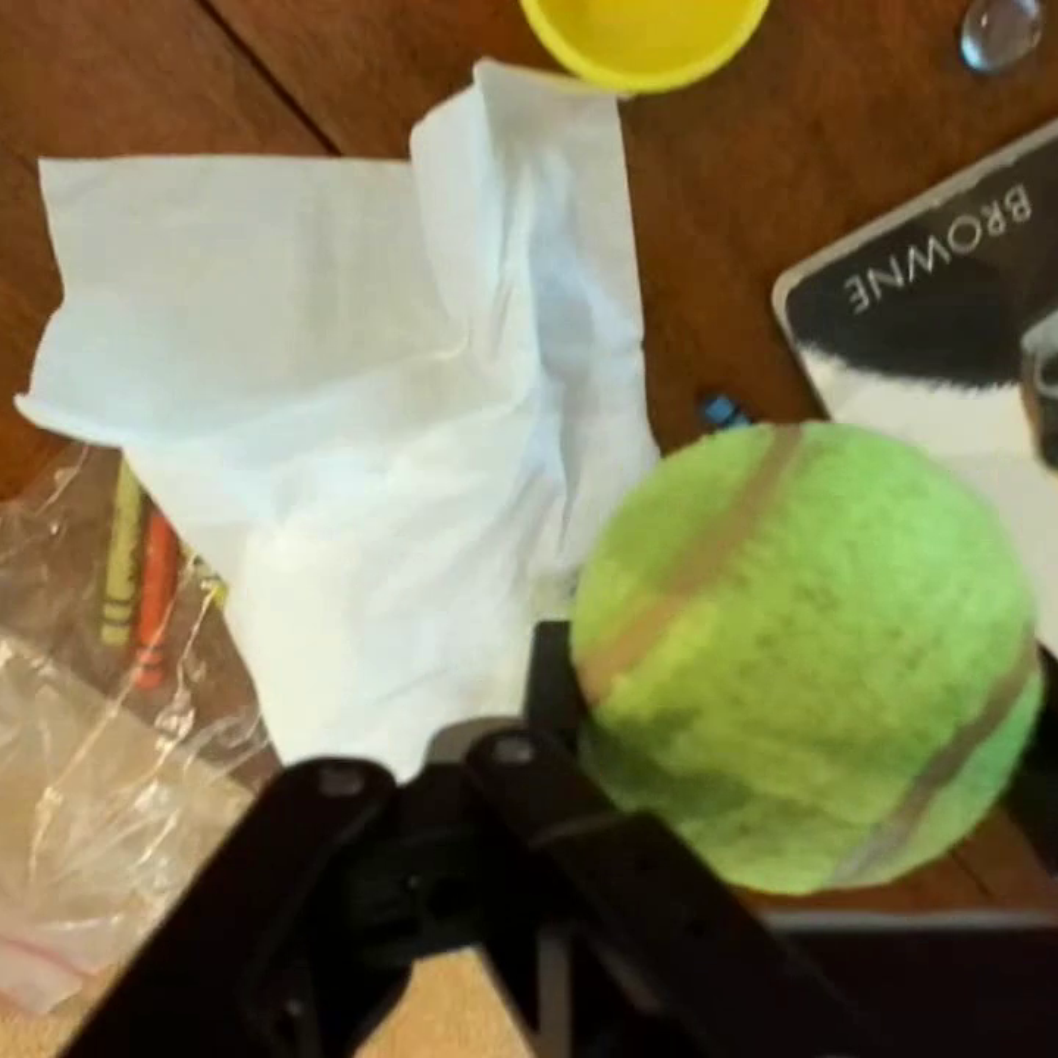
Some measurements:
Operator: Looking at the picture, what's the actual width of the yellow-green tennis ball? Answer in a sentence.
Robot: The yellow-green tennis ball has a width of 2.2 inches.
Operator: Between the yellow-green tennis ball located at column 801, row 626 and the yellow cup located at column 638, row 46, what's the distance? Answer in a sentence.
Robot: The segment joining the yellow-green tennis ball located at column 801, row 626 and the yellow cup located at column 638, row 46 has a length of 7.5 inches.
